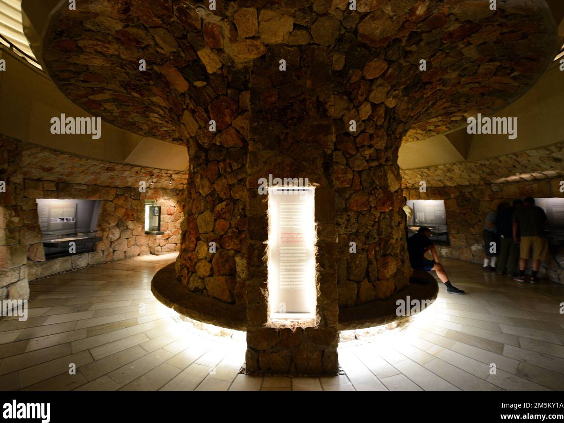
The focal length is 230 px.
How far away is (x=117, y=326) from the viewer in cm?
339

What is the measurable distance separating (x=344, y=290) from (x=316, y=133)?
6.44ft

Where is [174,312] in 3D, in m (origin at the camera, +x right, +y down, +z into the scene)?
(-1.64, 1.55, 3.62)

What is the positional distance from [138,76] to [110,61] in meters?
0.34

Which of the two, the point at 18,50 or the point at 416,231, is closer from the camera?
the point at 18,50

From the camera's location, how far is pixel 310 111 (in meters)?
2.45

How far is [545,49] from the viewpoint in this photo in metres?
2.61

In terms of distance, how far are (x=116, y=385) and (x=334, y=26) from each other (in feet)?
13.2

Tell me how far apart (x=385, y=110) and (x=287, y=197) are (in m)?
1.95

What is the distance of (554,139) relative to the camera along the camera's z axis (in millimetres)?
3987

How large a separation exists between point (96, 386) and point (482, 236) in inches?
347

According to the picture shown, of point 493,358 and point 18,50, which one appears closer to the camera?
point 493,358

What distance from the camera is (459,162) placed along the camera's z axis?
601 cm

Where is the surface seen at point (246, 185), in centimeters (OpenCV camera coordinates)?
(-37, -27, 248)

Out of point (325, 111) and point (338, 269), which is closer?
point (325, 111)

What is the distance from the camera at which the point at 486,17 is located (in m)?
2.28

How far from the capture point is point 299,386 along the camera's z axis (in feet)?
7.40

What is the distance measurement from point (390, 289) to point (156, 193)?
26.1ft

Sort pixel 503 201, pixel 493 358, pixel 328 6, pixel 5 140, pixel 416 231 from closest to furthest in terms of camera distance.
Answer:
pixel 328 6, pixel 493 358, pixel 5 140, pixel 503 201, pixel 416 231

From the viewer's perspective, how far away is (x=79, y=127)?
5.01 metres

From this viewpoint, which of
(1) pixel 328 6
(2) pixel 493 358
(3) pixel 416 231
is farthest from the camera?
(3) pixel 416 231

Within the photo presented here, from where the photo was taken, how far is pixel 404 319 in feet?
10.2

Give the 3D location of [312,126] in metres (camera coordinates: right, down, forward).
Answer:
(0.32, -0.89, 2.44)
